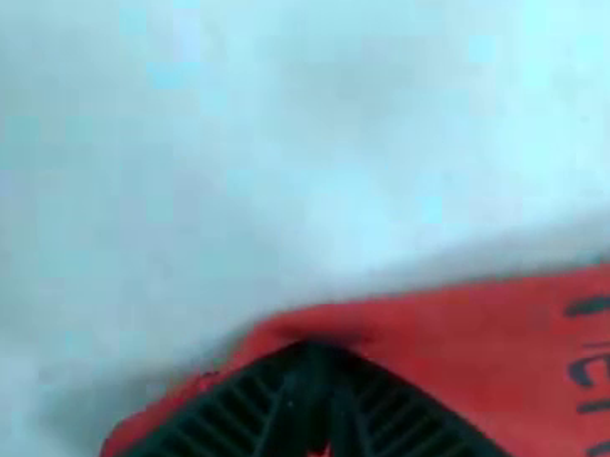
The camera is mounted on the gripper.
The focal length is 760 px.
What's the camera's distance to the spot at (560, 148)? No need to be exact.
97 mm
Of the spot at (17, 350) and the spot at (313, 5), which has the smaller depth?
the spot at (313, 5)
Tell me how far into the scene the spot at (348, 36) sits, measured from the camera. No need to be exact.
90 mm
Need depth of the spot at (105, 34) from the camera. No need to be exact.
90 mm
